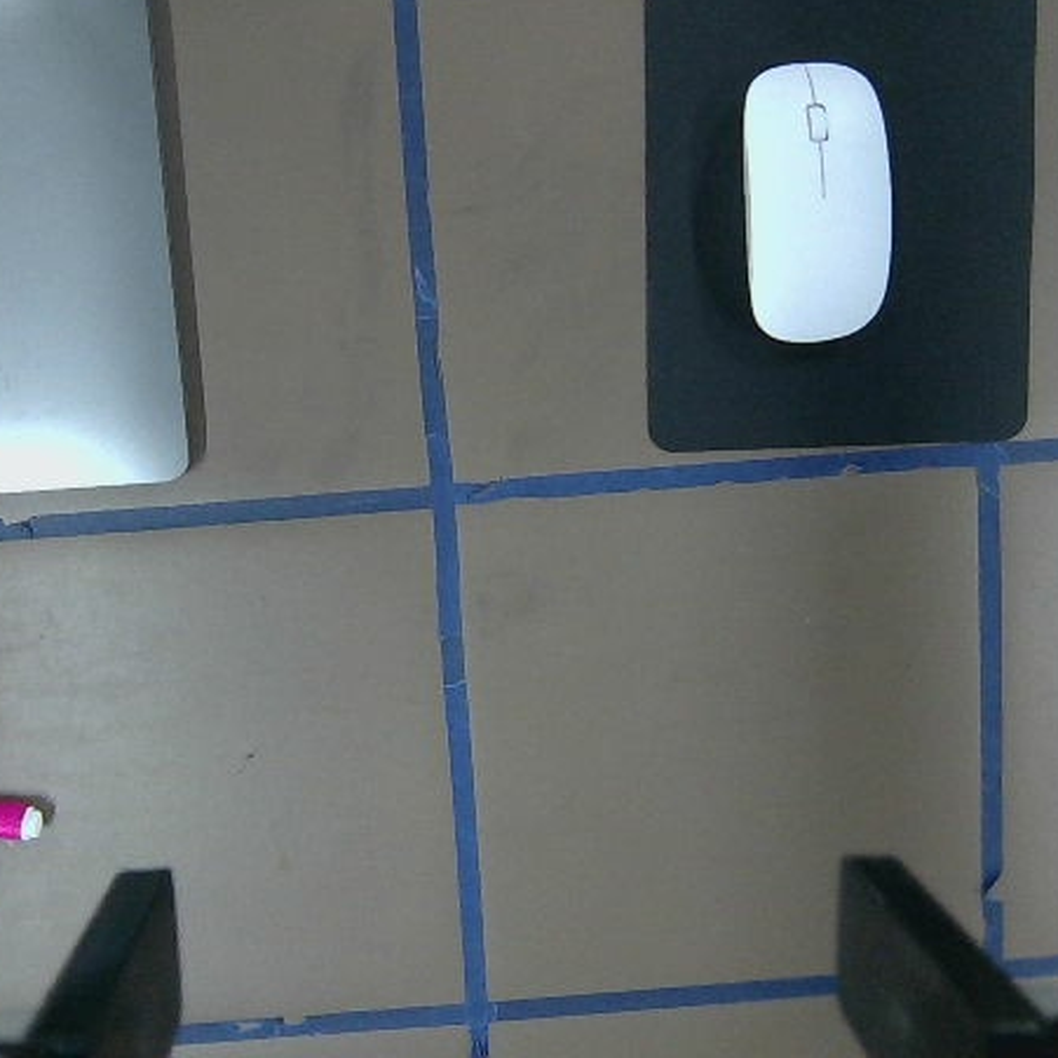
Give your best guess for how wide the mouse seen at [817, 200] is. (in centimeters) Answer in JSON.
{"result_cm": 5.9}

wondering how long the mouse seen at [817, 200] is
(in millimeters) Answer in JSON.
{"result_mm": 112}

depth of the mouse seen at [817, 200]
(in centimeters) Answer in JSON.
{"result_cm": 43.7}

